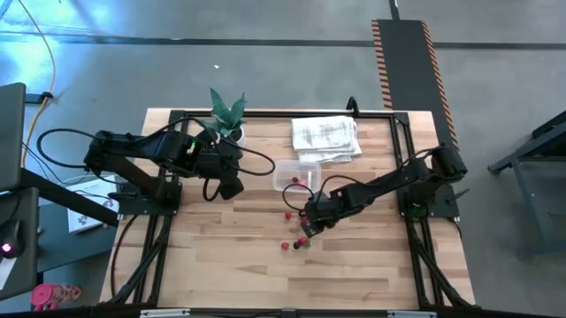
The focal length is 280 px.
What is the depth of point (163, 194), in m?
0.920
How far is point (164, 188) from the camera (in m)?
0.927
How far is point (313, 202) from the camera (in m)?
0.779
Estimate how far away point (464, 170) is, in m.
0.667
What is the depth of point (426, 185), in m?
0.825
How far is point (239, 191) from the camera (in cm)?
70.1
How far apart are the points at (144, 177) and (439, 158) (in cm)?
81.4
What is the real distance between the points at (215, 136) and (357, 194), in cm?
40.3
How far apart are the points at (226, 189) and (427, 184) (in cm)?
57.1
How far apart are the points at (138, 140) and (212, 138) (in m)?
0.181
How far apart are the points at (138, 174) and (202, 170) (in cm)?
32.9
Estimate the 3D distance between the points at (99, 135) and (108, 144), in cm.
3.9
